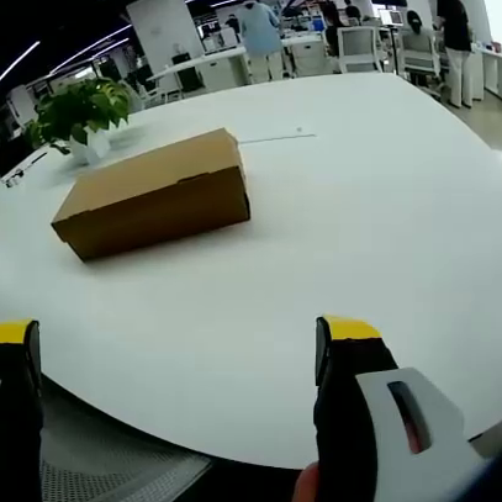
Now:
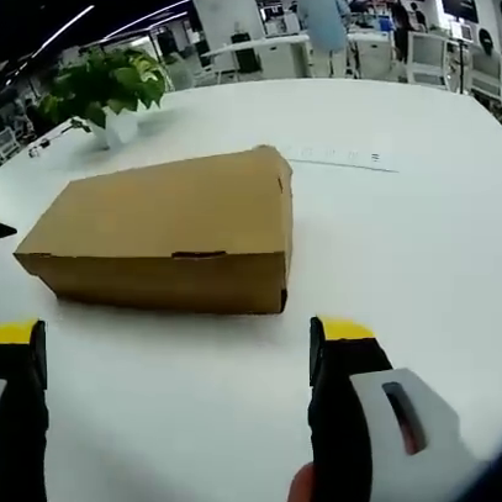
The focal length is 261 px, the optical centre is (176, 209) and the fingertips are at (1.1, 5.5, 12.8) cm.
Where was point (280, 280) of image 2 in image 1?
[242, 189]
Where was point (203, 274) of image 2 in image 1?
[189, 197]
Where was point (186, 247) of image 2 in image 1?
[184, 176]
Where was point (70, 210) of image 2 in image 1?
[88, 187]
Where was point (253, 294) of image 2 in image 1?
[225, 202]
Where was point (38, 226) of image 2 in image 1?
[67, 201]
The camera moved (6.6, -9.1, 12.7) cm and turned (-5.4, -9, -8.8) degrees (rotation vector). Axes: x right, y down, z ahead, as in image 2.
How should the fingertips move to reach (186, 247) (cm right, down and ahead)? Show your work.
Match in image 1: (184, 176)
Lens distortion: small
With the camera's turn undone = (184, 176) rotated by (5.4, 9, 8.8) degrees = (233, 155)
Parallax in y = 155 - 247 = -92 px
Pixels from centre = 155 - 209 = -54 px
Depth = (focal length × move down - pixels from centre × move ahead) / parallax = (261 × (-9.1) - (-54) × 12.7) / (-92) = (-2375.1 - (-685.8)) / (-92) = -1689.3 / (-92) = 18.4 cm
Right of the camera = (x - centre x) × depth / focal length = (186 - 176) × 18.4 / 261 = 0.7 cm
Down from the camera = (y - centre y) × depth / focal length = (247 - 209) × 18.4 / 261 = 2.7 cm
Offset = (right, down, depth) - fingertips = (0.7, 2.7, 18.4) - (1.1, 5.5, 12.8) = (-0.4, -2.8, 5.6) cm
If I closed now, would that point be between the fingertips? no
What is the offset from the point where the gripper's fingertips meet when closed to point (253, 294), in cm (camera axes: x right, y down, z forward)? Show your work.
Match in image 1: (225, 202)
Lens distortion: small
With the camera's turn undone = (225, 202) rotated by (5.4, 9, 8.8) degrees = (272, 188)
Parallax in y = 188 - 294 = -106 px
Pixels from centre = 188 - 209 = -21 px
Depth = (focal length × move down - pixels from centre × move ahead) / parallax = (261 × (-9.1) - (-21) × 12.7) / (-106) = (-2375.1 - (-266.7)) / (-106) = -2108.4 / (-106) = 19.9 cm
Right of the camera ≈ 6.3 cm
Down from the camera ≈ 7.0 cm
Offset = (right, down, depth) - fingertips = (6.3, 7.0, 19.9) - (1.1, 5.5, 12.8) = (5.2, 1.5, 7.1) cm
If I closed now, would that point be between the fingertips? no
